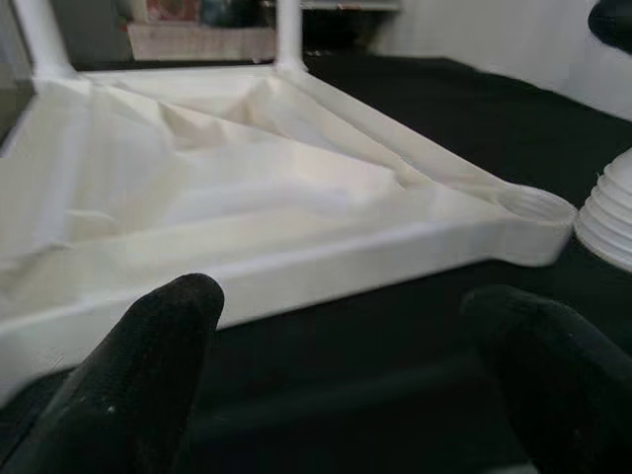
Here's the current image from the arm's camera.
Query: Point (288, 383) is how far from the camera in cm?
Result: 18.0
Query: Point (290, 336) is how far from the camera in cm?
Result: 20.1
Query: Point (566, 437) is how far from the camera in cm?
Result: 6.8
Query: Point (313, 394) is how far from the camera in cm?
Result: 17.8
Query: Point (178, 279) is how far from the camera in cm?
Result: 9.0
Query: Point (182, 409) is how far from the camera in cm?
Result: 7.1
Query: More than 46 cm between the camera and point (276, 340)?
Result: no
